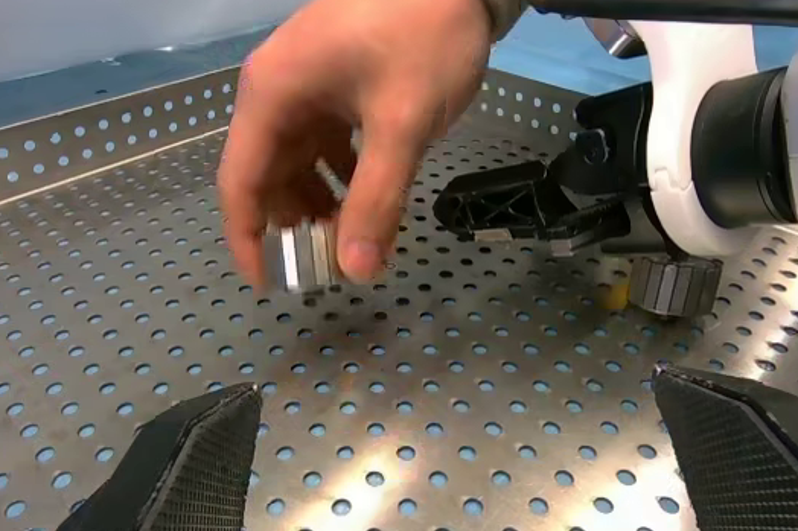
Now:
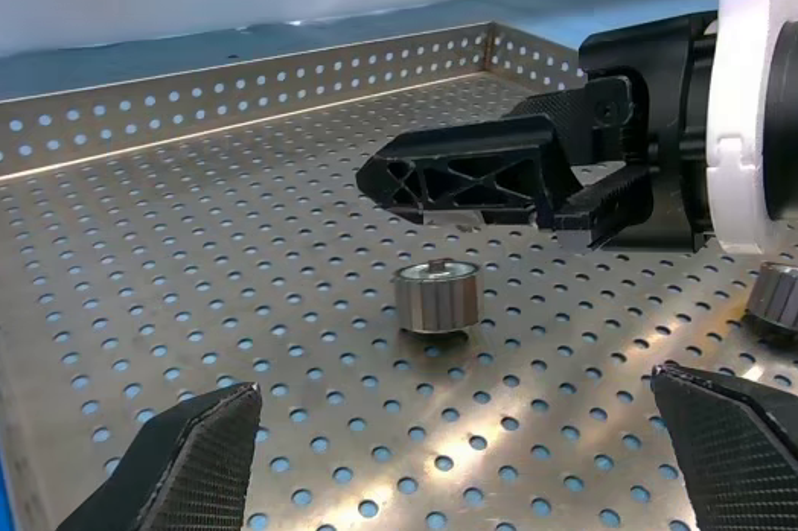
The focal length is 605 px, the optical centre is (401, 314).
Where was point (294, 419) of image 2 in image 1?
hidden
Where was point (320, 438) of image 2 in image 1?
hidden
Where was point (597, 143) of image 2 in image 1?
moved
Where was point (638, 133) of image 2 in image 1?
moved
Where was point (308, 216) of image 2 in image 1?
[189, 257]
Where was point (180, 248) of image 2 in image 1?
[51, 309]
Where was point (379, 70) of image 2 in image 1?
hidden
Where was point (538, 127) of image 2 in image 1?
moved
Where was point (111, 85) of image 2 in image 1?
out of view
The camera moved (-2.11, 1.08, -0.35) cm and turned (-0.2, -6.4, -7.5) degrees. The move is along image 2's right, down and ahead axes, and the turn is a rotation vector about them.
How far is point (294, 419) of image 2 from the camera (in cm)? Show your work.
Match in image 1: hidden, so can't triangulate
Depth ≈ 23.8 cm
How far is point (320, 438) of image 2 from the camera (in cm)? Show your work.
Match in image 1: hidden, so can't triangulate
Depth ≈ 23.0 cm
